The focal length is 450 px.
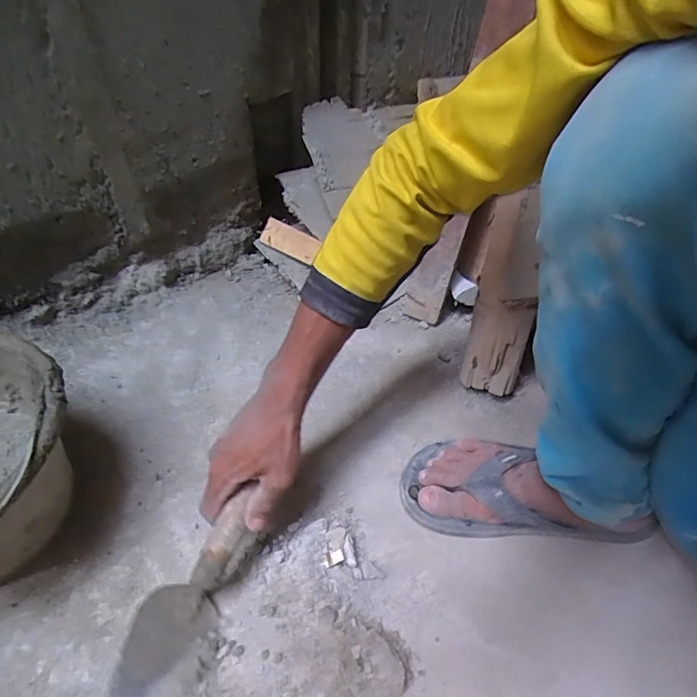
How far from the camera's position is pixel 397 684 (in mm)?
391

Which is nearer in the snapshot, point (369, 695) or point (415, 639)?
point (369, 695)

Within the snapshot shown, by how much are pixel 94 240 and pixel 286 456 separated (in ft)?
1.531

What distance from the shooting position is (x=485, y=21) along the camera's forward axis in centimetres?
54.3

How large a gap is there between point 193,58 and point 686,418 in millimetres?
646

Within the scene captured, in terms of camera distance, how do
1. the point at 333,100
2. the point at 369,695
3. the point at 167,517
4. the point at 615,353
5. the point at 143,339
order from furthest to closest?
the point at 333,100 > the point at 143,339 > the point at 167,517 > the point at 369,695 > the point at 615,353

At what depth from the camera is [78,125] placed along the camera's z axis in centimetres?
54.1

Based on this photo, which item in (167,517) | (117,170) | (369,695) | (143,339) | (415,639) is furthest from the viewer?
(143,339)

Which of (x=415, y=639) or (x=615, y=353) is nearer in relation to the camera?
(x=615, y=353)

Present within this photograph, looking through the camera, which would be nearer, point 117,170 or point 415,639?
point 415,639

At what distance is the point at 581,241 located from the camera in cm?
22.7

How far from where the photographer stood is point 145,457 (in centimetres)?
54.9

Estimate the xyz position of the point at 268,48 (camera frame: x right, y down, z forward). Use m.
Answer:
(-0.116, -0.436, 0.654)

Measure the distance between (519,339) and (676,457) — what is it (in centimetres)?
24.8

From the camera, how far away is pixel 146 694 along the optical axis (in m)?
0.384

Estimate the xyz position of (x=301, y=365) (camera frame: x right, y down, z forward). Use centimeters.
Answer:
(-4.1, 1.5, 38.9)

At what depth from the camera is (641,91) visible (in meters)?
0.191

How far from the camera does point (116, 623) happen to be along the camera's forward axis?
43.1 cm

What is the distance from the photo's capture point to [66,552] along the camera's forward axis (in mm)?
471

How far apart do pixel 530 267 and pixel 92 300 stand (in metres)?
0.616

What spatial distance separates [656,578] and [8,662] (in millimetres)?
630

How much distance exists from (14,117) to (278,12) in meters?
0.396

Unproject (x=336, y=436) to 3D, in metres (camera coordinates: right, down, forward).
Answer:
(-0.016, 0.113, 0.581)
